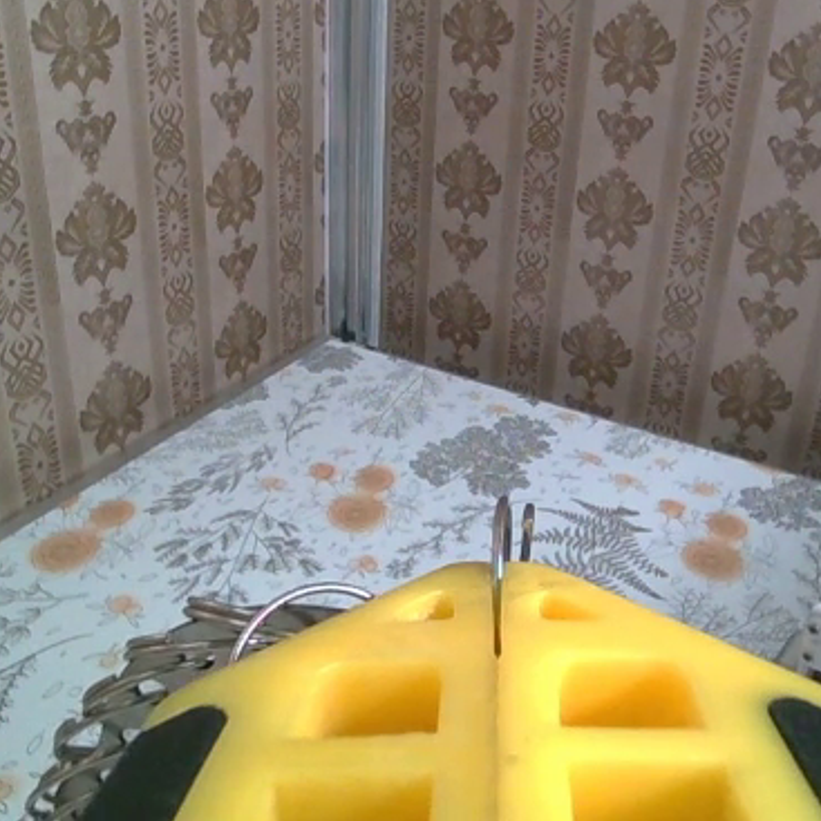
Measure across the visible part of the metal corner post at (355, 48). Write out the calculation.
Real size ≈ 5.1 cm
Endpoints: (330, 48), (386, 49)
Size in the image = √((386 − 330)² + (49 − 48)²) = 56 px
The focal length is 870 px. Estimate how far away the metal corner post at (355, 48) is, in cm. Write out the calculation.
Distance = focal length × real size / size in the image = 870 × 5.1 / 56 = 79.2 cm
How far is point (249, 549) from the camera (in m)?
0.550
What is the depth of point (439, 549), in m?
0.562
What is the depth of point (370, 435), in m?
0.684
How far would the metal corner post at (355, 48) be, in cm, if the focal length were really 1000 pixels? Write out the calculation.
Distance = focal length × real size / size in the image = 1000 × 5.1 / 56 = 91.1 cm
